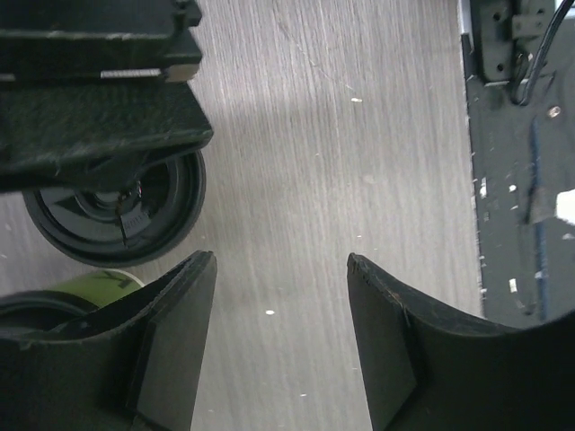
Q: Is point column 110, row 367 further back in the scene than point column 211, row 122?
A: No
Q: i need the depth for point column 229, row 284
A: Roughly 28.3 cm
Q: Need the farther of point column 22, row 86 and point column 341, row 215 from the camera.
A: Point column 341, row 215
Q: How far is point column 55, row 74 from where the picture was taken?
A: Roughly 7.2 cm
